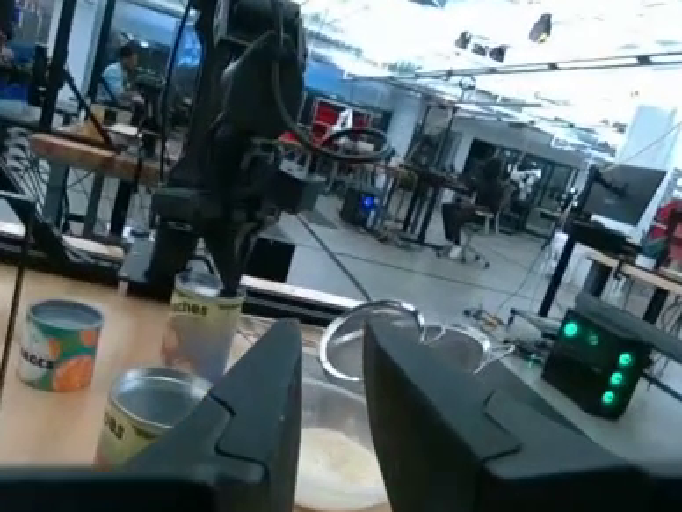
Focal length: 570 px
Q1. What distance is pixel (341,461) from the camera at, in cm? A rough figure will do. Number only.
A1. 47

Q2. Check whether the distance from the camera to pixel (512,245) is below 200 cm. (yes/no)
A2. no

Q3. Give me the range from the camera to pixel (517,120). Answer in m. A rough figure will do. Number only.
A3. 5.35

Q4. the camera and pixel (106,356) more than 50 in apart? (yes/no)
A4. no

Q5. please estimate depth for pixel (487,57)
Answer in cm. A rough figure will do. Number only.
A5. 532

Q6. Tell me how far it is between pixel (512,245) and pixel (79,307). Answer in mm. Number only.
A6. 5029

